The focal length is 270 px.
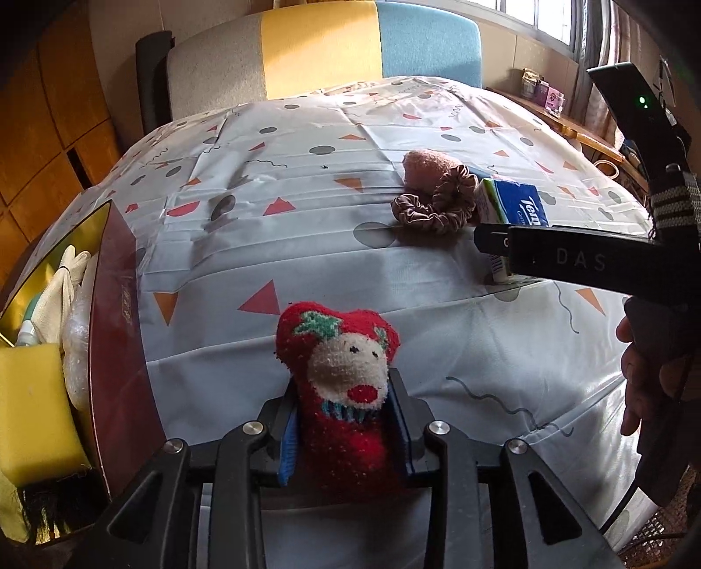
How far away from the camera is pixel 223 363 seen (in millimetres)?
133

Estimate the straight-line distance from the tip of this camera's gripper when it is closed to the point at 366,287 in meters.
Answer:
0.057

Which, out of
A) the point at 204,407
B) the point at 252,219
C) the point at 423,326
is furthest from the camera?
the point at 252,219

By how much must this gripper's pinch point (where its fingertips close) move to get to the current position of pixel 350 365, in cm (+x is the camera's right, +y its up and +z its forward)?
(0.2, 1.5, -4.0)

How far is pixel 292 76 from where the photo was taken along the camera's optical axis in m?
0.617

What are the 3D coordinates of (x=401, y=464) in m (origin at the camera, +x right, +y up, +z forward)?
(0.017, -0.048, 0.070)

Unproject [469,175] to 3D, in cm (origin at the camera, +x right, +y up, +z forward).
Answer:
(9.6, 10.0, 17.4)

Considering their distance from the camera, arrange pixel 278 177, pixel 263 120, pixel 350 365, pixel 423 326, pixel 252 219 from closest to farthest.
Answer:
1. pixel 350 365
2. pixel 423 326
3. pixel 252 219
4. pixel 278 177
5. pixel 263 120

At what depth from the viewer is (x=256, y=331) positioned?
0.472 ft

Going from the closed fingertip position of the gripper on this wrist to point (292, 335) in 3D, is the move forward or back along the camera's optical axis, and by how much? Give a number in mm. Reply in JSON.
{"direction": "back", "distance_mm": 36}

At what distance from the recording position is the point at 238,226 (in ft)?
0.655

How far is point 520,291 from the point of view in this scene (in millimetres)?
161

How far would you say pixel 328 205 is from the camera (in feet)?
0.700

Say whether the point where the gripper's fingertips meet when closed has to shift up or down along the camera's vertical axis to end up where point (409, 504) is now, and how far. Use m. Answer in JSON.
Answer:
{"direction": "down", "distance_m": 0.051}

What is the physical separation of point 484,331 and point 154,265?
0.823ft

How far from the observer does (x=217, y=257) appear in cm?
18.1

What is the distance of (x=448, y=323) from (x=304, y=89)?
894 mm

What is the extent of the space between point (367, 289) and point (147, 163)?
501 millimetres

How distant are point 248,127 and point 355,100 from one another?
0.897ft

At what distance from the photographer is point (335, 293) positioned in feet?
0.525

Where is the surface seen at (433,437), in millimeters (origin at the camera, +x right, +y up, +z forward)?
(27, -40, 72)

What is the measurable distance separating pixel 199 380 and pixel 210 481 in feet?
0.251

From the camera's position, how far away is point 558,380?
4.69 inches

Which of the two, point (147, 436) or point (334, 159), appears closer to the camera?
point (147, 436)

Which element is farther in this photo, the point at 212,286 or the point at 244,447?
the point at 212,286

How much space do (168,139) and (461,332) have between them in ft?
2.038

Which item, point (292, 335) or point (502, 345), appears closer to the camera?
point (292, 335)
